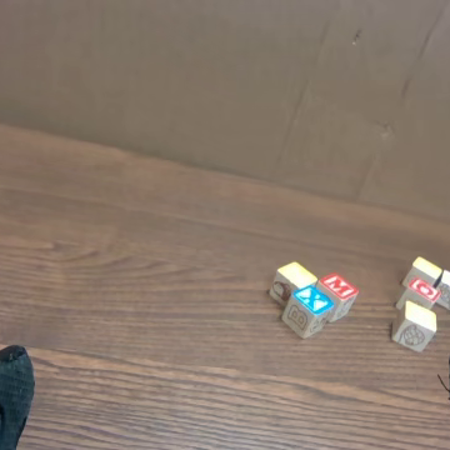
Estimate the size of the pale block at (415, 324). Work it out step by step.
Actual size ~ 3.9 cm
Edges: (406, 345), (423, 308)
Apparent size = sqrt((423 - 406)**2 + (345 - 308)**2) = 41 px
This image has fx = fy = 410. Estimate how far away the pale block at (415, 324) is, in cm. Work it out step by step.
Depth = focal length * actual size / apparent size = 410 * 3.9 / 41 = 39.0 cm
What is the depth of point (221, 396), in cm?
28.5
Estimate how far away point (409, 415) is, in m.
0.316
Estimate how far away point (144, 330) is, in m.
0.316
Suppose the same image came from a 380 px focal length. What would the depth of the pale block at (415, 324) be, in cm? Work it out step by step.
Depth = focal length * actual size / apparent size = 380 * 3.9 / 41 = 36.1 cm
